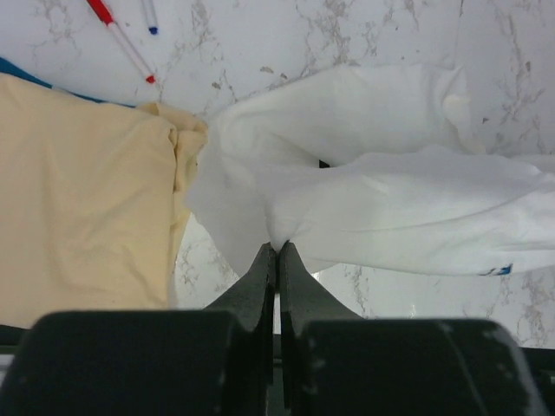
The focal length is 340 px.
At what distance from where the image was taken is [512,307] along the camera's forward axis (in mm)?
461

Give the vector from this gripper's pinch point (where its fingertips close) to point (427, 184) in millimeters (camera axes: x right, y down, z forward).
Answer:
(76, -32, 24)

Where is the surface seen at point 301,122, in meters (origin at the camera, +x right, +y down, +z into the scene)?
(0.022, -0.101, 0.396)

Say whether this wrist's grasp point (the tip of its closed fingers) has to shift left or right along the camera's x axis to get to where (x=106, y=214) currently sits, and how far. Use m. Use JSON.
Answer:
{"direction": "left", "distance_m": 0.169}

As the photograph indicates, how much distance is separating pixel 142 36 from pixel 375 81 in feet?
0.890

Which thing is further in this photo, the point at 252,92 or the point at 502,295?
the point at 502,295

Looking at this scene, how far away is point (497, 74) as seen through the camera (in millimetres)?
449

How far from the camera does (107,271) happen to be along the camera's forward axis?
0.327m

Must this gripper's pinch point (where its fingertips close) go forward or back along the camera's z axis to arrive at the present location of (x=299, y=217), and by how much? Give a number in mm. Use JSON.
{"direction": "forward", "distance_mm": 26}

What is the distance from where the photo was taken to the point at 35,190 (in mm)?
315

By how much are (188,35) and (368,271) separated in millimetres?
350

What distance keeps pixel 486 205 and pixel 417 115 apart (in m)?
0.274

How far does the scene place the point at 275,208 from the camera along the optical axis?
173 millimetres

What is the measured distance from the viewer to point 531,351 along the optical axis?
471 millimetres

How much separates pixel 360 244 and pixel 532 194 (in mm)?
94

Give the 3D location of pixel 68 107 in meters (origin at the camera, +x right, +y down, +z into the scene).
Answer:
(-0.200, -0.095, 0.313)

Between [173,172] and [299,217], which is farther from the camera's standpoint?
[173,172]

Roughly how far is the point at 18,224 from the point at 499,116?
1.866ft

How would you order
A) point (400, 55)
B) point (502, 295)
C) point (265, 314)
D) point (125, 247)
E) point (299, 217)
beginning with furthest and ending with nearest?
point (502, 295), point (400, 55), point (125, 247), point (299, 217), point (265, 314)

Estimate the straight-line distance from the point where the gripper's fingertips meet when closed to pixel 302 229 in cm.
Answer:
3.0

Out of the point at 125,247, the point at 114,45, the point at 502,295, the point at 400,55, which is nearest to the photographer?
the point at 125,247

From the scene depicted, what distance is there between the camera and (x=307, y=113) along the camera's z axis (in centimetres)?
39.7

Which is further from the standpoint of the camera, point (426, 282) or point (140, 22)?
point (426, 282)

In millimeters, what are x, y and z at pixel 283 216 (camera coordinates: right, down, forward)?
(0, 3, 173)

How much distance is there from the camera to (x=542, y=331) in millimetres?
470

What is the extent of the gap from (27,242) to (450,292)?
482mm

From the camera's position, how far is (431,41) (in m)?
0.431
